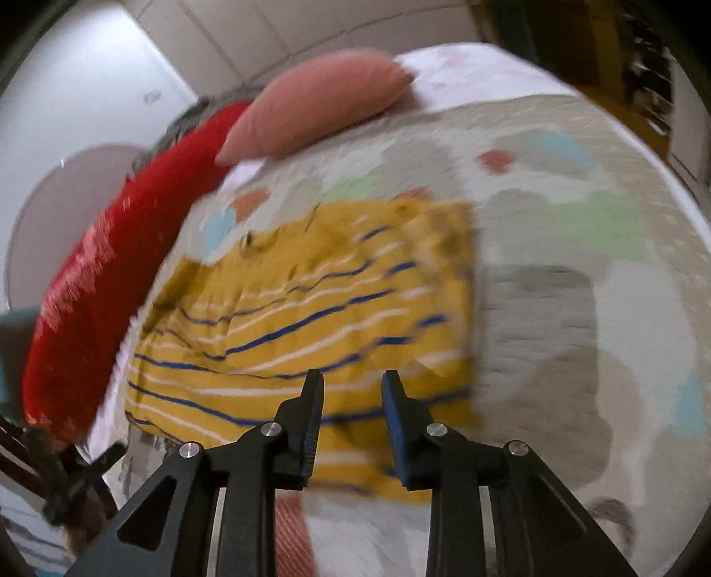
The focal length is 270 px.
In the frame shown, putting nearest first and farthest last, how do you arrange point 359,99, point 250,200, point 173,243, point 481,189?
1. point 481,189
2. point 359,99
3. point 250,200
4. point 173,243

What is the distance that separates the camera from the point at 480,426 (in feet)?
0.462

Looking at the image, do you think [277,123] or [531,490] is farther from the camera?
[277,123]

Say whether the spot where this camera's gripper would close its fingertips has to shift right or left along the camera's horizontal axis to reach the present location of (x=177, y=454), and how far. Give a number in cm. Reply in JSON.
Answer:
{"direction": "left", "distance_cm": 5.3}

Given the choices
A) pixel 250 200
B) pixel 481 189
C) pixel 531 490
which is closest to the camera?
pixel 531 490

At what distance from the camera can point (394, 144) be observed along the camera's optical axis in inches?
13.23

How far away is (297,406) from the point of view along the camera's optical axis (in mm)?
96

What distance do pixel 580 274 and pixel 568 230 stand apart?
0.045 metres

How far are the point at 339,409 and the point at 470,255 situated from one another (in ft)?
0.485

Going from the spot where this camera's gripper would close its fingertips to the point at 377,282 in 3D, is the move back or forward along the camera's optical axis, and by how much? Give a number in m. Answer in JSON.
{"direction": "forward", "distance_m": 0.060}

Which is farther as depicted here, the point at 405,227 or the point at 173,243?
the point at 173,243

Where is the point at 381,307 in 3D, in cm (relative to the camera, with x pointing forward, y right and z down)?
(17.6, 2.0, 0.1)

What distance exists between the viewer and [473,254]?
20.2 cm

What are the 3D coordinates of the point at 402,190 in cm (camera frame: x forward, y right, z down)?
(27.8, 5.7, -12.6)

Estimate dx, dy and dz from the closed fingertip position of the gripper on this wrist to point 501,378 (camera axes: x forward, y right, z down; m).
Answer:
(0.020, 0.094, 0.009)

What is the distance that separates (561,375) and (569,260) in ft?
0.298

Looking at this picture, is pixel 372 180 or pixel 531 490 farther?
pixel 372 180

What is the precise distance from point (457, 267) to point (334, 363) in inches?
4.15

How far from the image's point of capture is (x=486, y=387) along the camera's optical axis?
15.1cm

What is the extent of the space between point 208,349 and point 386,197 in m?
0.251

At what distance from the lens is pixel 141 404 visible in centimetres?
24.4

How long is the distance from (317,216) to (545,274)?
235mm

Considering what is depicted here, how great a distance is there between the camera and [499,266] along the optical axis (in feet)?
0.613

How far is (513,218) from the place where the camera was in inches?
7.87

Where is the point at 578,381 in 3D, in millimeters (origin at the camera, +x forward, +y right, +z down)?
(121, 142, 47)

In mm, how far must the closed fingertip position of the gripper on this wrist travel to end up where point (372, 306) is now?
63

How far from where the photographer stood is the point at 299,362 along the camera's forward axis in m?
0.186
